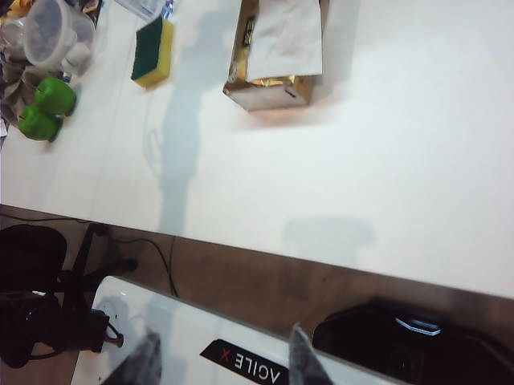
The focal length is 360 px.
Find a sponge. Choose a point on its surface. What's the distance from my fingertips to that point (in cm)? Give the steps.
Where the fingertips would meet: pixel (227, 333), depth ≈ 9.6 cm
Sponge: pixel (152, 60), depth ≈ 62.1 cm
Forward = object depth − fingertip depth = 62.1 − 9.6 = 52.5 cm
Right of the fingertips ≈ -17.5 cm
Down from the fingertips ≈ -25.9 cm
Distance = √(forward² + right² + down²) = √(52.5² + (-17.5)² + (-25.9)²) = 61.1 cm
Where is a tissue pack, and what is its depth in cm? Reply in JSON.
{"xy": [284, 91], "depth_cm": 40.7}
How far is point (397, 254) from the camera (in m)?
0.330
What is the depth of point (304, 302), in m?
1.259
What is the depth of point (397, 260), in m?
0.330
